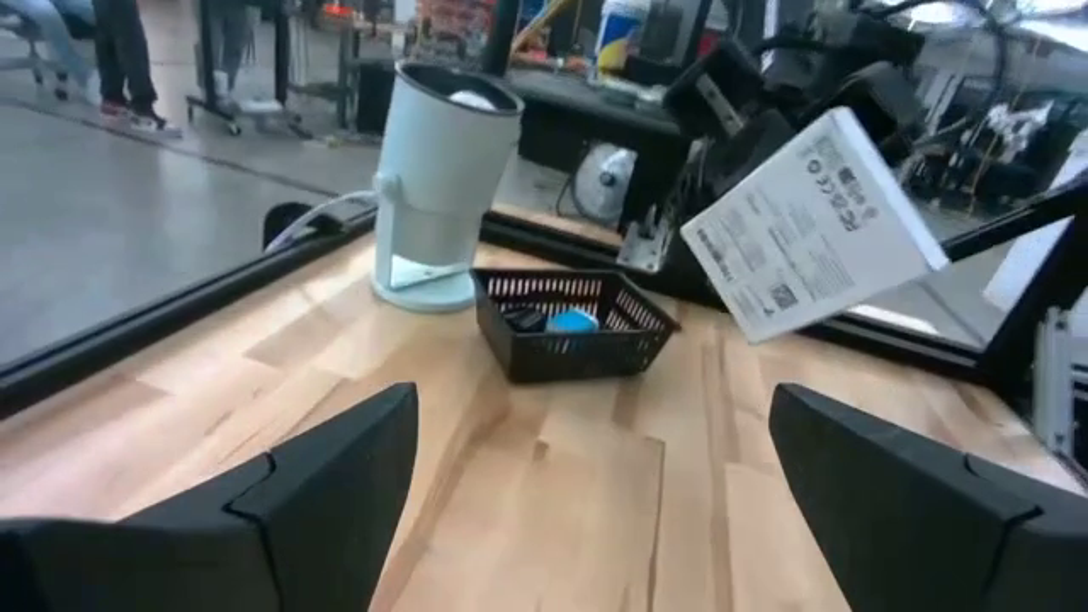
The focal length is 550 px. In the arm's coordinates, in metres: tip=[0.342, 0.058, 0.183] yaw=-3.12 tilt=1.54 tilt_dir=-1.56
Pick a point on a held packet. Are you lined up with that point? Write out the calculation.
Held packet: at (823, 221)
Going straight down, the gripper lands: below the image
Error right in the image ≈ 0.118 m
Error up in the image ≈ 0.164 m
Image right, in the arm's axes = (cos(yaw), sin(yaw)) = (cos(-3.12), sin(-3.12)) = (-1.000, -0.022)
Image up, in the arm's axes = (-sin(yaw), cos(yaw)) = (0.022, -1.000)
Move = error right * image right + error up * image up = 0.118 * (-1.000, -0.022) + 0.164 * (0.022, -1.000) = (-0.114, -0.167) m
Goal = tip + move = (0.342, 0.058) + (-0.114, -0.167) = (0.228, -0.109) m
Length of the move = sqrt((-0.114)^2 + (-0.167)^2) = 0.202 m
Lined up (within 0.02 m)? 0.202 >= 0.02, so no
